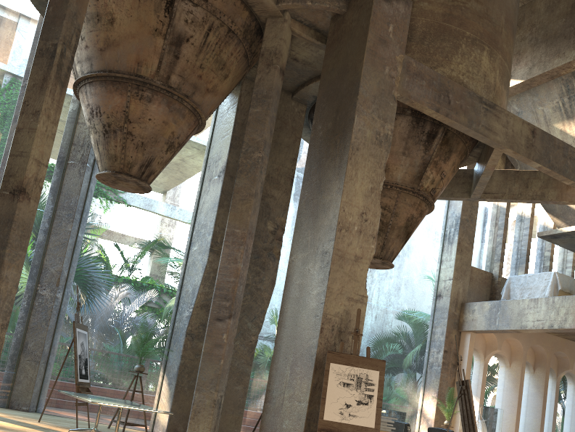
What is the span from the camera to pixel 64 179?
39.2 feet

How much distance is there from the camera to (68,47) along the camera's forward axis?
811 cm

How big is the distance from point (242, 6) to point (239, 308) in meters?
4.33

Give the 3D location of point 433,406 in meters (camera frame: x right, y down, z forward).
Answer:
(3.53, 4.58, 14.90)

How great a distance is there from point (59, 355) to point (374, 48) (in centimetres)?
3753

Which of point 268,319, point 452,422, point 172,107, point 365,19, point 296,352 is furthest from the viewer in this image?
point 268,319

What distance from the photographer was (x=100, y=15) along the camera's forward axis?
361 inches

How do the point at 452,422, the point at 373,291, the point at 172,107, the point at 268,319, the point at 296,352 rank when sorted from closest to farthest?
the point at 296,352
the point at 172,107
the point at 452,422
the point at 268,319
the point at 373,291

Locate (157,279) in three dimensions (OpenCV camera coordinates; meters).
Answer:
(-10.01, 4.89, 49.29)

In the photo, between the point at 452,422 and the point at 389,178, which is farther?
the point at 452,422

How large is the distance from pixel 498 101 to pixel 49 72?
7374 mm

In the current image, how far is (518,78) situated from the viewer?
627 inches

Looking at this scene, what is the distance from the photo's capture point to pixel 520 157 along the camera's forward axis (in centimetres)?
1121

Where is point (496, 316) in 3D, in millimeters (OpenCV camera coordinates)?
(4888, 2347, 14604)

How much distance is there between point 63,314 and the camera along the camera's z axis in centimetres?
3734

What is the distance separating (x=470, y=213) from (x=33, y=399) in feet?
36.5

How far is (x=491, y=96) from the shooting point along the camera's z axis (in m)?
11.2

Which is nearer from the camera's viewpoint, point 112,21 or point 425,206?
point 112,21

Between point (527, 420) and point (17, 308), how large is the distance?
107 feet

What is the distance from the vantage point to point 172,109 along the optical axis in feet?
31.0

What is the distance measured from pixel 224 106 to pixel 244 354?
458 centimetres

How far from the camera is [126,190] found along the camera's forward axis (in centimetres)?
1006

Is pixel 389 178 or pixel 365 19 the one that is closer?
pixel 365 19
